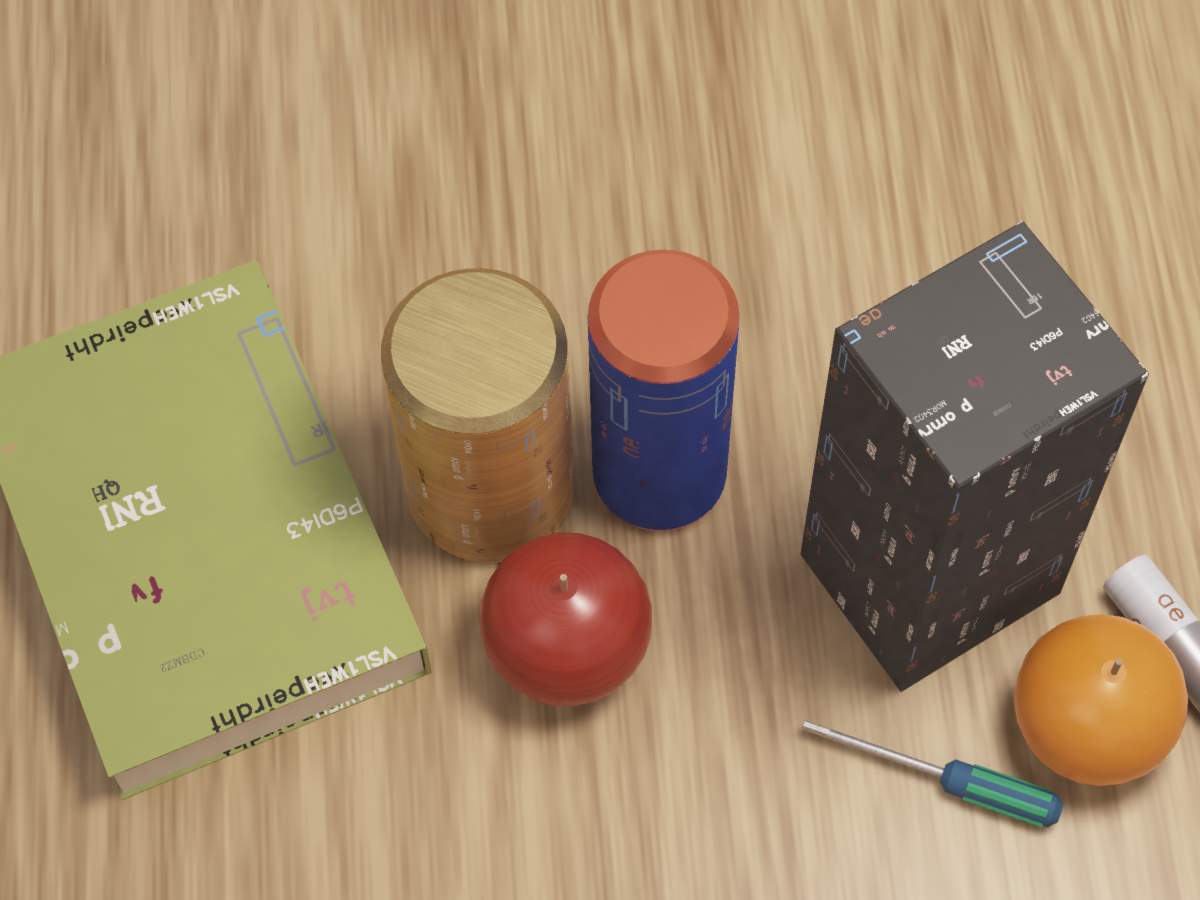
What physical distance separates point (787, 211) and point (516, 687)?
248 mm

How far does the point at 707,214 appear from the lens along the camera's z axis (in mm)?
1041

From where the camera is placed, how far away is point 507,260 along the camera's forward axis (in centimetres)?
103.3

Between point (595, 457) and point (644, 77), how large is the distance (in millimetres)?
201

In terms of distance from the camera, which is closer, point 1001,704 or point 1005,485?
point 1005,485

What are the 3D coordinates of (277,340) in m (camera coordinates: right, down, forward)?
(-0.127, -0.043, 0.986)

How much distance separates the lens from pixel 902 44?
107.7 cm

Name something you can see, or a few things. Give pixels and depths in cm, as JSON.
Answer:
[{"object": "can", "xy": [661, 387], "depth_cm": 86.4}, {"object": "book", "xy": [196, 530], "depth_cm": 95.1}]

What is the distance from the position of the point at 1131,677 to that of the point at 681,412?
18.6 centimetres

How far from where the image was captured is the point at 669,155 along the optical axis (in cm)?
105.4

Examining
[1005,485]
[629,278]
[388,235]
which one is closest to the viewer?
[1005,485]

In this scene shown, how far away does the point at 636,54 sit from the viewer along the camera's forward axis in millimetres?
1076

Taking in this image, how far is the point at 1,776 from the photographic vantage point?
93.8 centimetres

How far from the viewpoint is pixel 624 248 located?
3.394ft

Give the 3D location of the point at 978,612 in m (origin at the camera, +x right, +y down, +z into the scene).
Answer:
(0.139, 0.060, 0.917)

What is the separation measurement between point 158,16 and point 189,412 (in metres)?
0.211

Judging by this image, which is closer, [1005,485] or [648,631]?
[1005,485]

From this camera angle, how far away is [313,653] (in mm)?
929
